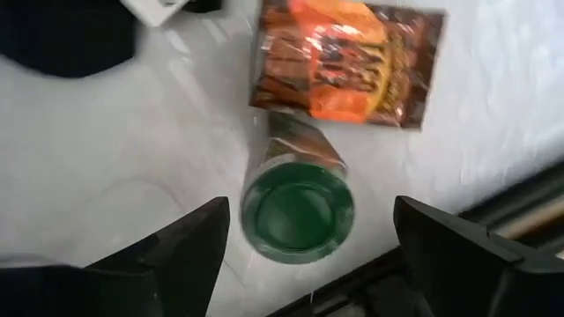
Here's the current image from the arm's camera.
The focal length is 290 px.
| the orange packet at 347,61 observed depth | 7.3 inches. |
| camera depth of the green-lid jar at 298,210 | 4.4 inches. |
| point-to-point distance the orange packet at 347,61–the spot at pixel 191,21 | 4.1 inches. |
